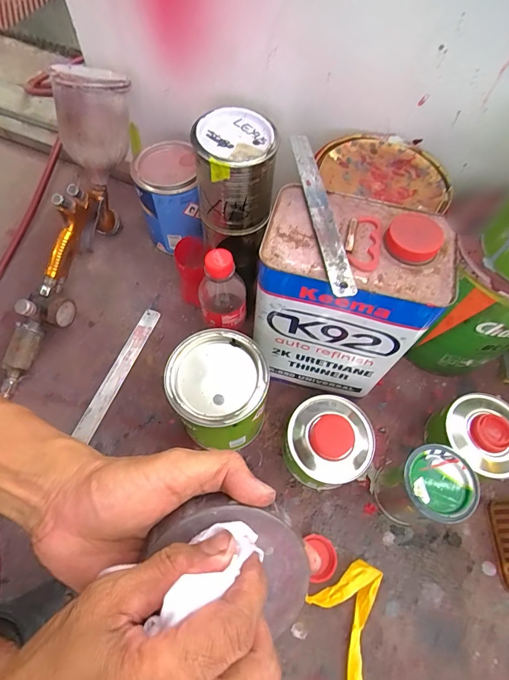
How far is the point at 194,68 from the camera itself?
52.5 centimetres

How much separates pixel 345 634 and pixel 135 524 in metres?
0.33

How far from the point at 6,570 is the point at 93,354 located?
0.27m

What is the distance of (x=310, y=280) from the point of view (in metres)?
0.32

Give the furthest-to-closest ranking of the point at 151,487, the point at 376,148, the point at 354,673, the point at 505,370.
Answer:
1. the point at 505,370
2. the point at 376,148
3. the point at 354,673
4. the point at 151,487

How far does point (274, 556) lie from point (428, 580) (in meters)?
0.32

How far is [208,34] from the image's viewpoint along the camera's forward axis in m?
0.48

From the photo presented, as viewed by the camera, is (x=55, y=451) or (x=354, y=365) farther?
(x=354, y=365)

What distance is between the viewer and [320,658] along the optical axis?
40.0cm

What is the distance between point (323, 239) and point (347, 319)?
7.8cm

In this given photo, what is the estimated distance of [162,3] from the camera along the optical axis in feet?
1.56

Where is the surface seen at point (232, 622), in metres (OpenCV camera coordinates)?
(-0.010, 0.126, 0.169)

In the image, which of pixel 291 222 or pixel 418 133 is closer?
pixel 291 222

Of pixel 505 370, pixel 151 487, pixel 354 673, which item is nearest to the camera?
pixel 151 487

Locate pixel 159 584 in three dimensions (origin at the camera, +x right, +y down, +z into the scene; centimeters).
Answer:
(-4.8, 12.2, 18.9)

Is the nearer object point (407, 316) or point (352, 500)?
point (407, 316)

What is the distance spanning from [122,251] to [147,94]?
23.9 centimetres

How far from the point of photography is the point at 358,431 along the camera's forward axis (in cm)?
47.3

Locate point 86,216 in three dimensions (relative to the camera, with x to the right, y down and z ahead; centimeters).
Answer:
(-25.1, -18.3, 56.4)

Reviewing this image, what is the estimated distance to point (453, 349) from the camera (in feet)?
1.64

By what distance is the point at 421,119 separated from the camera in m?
0.46

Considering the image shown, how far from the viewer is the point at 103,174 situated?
21.61 inches

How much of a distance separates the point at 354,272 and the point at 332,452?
0.21 meters
